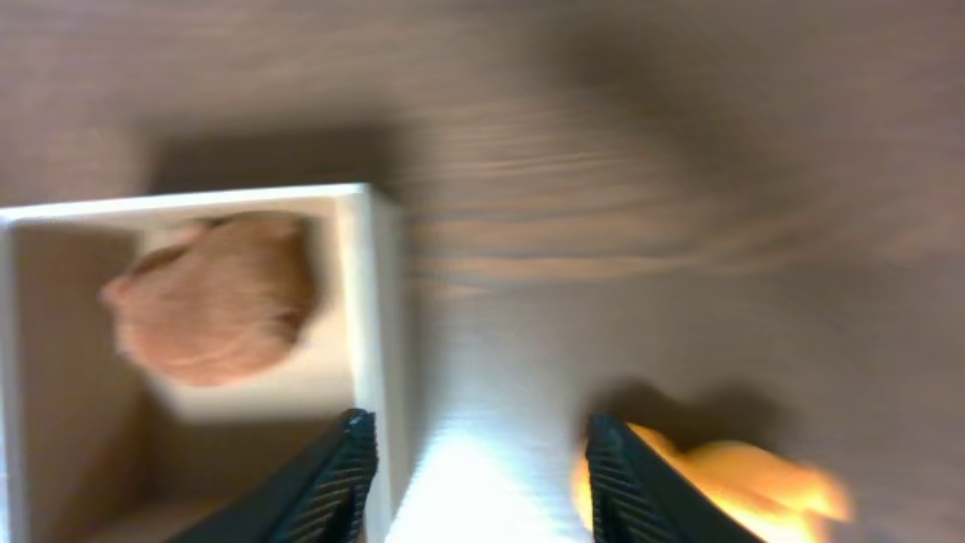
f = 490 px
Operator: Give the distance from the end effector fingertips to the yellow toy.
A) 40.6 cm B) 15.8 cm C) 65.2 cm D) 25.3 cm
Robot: D)
